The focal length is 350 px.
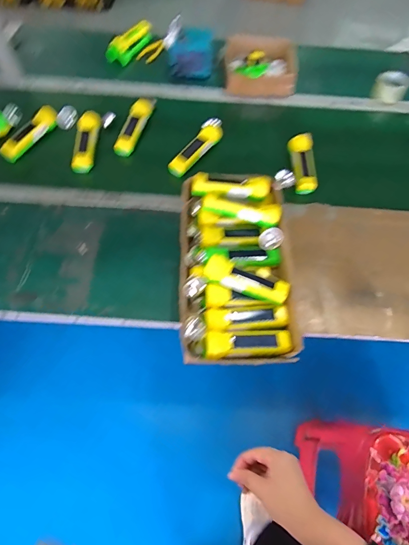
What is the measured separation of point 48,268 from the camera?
0.77m

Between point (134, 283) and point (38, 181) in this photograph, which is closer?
point (134, 283)

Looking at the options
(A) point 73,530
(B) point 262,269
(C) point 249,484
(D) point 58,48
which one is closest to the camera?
(C) point 249,484

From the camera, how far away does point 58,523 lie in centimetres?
138.8

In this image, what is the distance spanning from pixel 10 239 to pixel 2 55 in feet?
2.37

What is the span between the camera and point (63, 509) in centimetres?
141.3

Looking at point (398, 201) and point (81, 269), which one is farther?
point (398, 201)

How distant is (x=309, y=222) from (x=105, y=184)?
0.56 metres

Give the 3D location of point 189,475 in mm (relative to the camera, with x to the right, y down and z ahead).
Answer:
(-58, 786, 1339)

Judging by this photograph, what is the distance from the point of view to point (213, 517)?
4.021 ft

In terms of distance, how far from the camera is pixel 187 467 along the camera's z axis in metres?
1.35

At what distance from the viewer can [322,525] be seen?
14.54 inches

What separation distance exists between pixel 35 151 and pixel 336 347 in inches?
46.40

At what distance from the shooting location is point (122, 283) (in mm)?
755

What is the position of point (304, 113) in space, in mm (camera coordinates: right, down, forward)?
(297, -471, 1030)

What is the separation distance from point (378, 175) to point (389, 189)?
0.05 m

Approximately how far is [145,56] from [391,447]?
134.1cm

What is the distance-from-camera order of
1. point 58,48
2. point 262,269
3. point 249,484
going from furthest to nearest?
point 58,48 → point 262,269 → point 249,484

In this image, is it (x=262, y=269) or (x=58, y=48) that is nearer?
(x=262, y=269)

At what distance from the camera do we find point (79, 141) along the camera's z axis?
3.032 feet

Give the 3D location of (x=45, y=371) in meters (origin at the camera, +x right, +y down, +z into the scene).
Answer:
(-0.674, 0.423, 1.497)

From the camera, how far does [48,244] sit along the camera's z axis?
2.623 feet

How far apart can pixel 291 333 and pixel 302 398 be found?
77.7 cm
